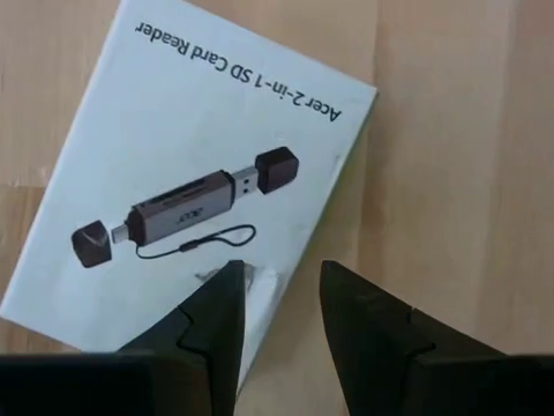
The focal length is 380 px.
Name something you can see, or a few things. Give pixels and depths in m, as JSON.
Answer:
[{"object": "white Acer card-reader box", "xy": [189, 198], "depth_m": 0.132}]

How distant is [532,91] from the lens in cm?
16.3

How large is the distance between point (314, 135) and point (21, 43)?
0.395 ft

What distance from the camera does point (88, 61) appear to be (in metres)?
0.14

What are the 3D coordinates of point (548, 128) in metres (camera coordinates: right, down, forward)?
(0.114, -0.033, 0.165)

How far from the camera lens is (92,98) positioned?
4.95 inches

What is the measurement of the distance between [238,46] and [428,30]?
81mm

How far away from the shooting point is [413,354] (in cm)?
6.0

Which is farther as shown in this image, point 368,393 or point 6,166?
point 6,166

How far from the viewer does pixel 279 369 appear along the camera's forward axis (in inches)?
6.35

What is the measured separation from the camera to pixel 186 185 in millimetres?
132

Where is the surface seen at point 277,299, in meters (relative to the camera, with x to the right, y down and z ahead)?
(0.000, 0.035, 0.141)

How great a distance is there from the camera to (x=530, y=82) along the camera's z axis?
162mm

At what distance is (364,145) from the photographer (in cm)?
15.7

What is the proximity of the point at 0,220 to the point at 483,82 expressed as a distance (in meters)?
0.21

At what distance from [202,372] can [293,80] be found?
10.7 cm

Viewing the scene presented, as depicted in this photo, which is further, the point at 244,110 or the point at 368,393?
the point at 244,110
